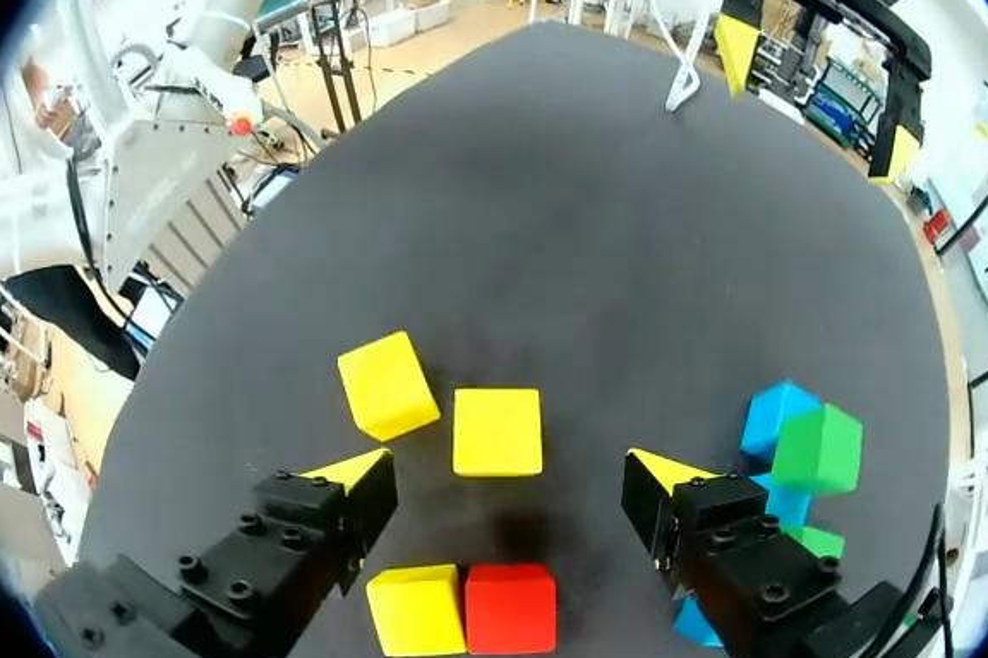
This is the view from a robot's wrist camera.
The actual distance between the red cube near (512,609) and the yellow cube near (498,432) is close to 6 cm.
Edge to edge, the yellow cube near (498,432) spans 3 cm.
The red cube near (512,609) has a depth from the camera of 9 cm.
